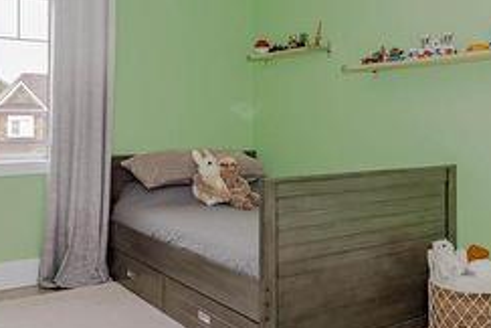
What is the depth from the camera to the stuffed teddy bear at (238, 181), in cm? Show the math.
Edge pixels: (219, 158), (253, 209)
Actual size across the line of sight: about 40.7 cm
Size in pixels = sqrt((253 - 219)^2 + (209 - 158)^2) = 61 px
Focal length: about 540 px
Depth = focal length * actual size / size in pixels = 540 * 40.7 / 61 = 360.3 cm
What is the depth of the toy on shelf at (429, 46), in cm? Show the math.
Edge pixels: (407, 52), (456, 46)
Actual size across the line of sight: about 26.9 cm
Size in pixels = sqrt((456 - 407)^2 + (52 - 46)^2) = 49 px
Depth = focal length * actual size / size in pixels = 540 * 26.9 / 49 = 296.4 cm
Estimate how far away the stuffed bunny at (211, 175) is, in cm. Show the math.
Edge pixels: (204, 149), (212, 206)
Actual size across the line of sight: about 38.4 cm
Size in pixels = sqrt((212 - 204)^2 + (206 - 149)^2) = 58 px
Depth = focal length * actual size / size in pixels = 540 * 38.4 / 58 = 357.5 cm
